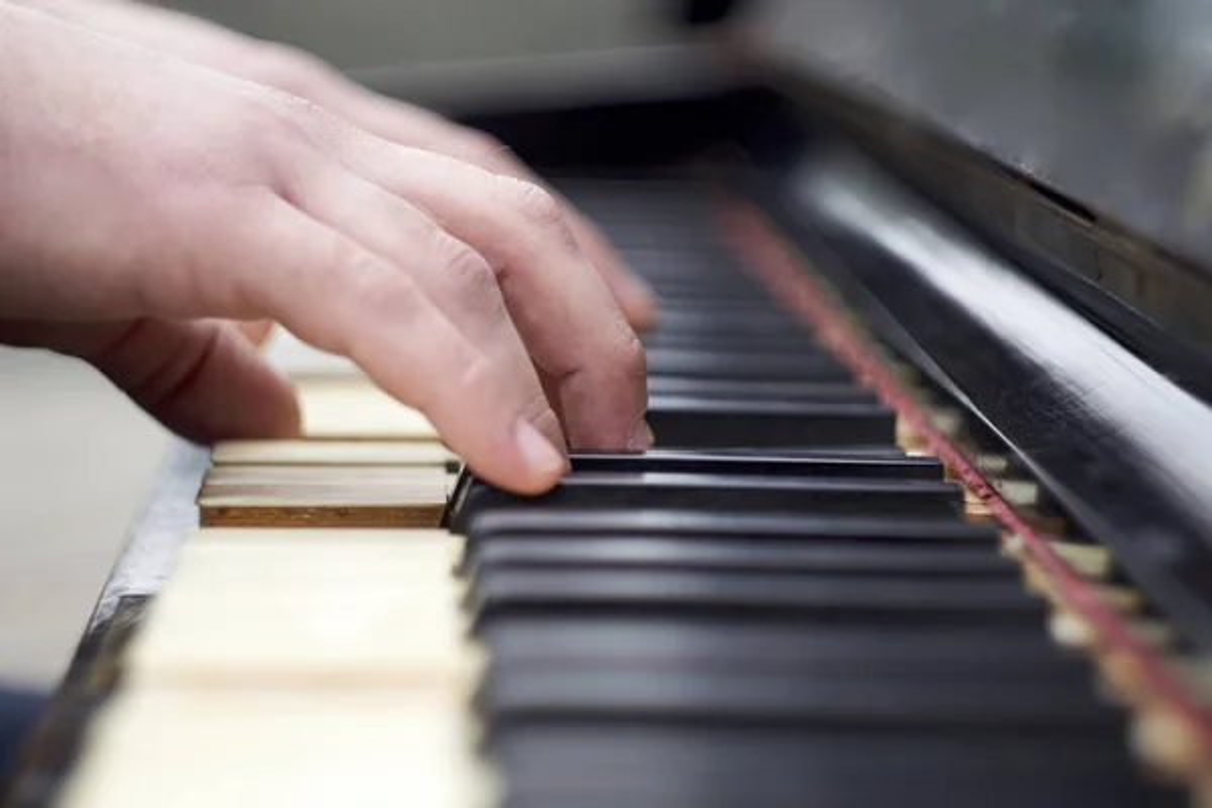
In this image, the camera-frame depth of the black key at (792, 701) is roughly 34cm.
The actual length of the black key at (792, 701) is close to 9cm.
